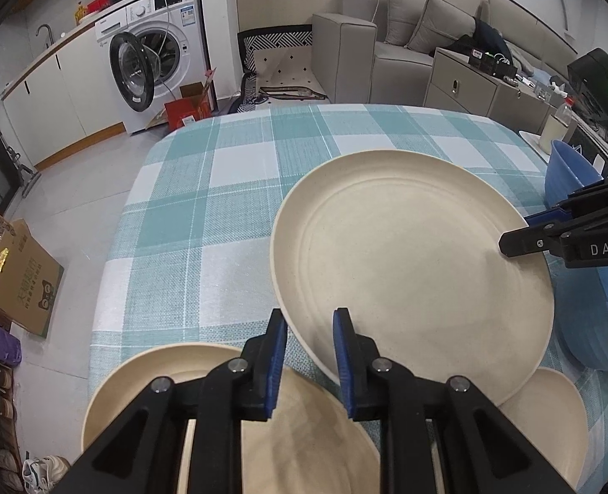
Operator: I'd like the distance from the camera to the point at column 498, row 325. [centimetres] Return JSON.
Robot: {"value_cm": 13}
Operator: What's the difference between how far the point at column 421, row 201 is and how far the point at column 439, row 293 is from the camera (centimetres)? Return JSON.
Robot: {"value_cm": 4}
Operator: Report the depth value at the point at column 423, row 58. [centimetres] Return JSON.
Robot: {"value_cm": 104}
